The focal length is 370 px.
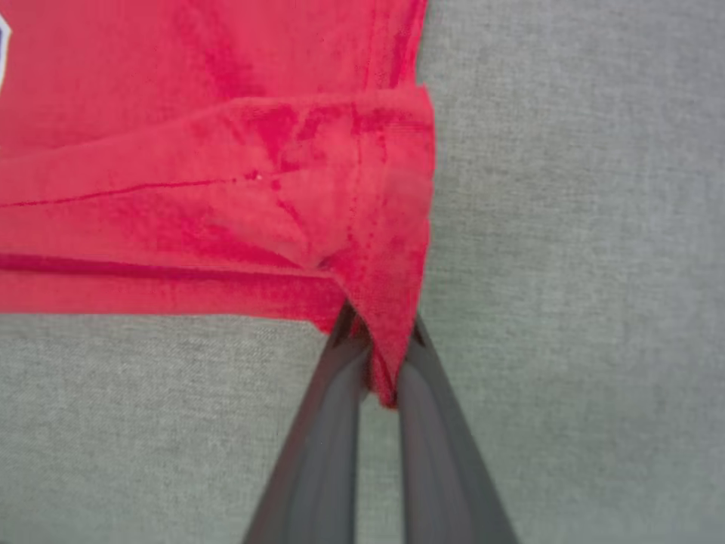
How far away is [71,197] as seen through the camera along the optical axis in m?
0.116

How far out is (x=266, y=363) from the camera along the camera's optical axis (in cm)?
12.6

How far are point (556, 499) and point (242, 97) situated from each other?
0.171 m

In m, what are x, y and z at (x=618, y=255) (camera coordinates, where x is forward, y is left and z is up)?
(0.122, -0.087, 0.006)

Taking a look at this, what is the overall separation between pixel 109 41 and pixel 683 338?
0.708ft

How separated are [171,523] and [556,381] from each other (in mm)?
146

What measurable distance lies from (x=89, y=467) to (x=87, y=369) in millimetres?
37

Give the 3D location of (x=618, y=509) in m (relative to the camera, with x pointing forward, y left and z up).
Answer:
(0.127, -0.091, -0.085)

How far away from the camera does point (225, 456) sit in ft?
0.427

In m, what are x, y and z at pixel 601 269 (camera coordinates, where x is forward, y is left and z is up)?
(0.123, -0.081, 0.001)

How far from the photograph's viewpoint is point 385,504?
0.129 metres

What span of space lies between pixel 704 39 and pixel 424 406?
165mm

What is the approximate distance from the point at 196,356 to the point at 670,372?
16.4 centimetres

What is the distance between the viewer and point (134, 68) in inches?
4.61

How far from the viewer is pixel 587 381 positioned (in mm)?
125

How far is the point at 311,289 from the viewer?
0.115 m

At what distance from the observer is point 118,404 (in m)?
0.130

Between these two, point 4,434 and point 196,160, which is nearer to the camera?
point 196,160

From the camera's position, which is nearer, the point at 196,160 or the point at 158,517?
the point at 196,160

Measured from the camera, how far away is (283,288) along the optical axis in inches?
4.64
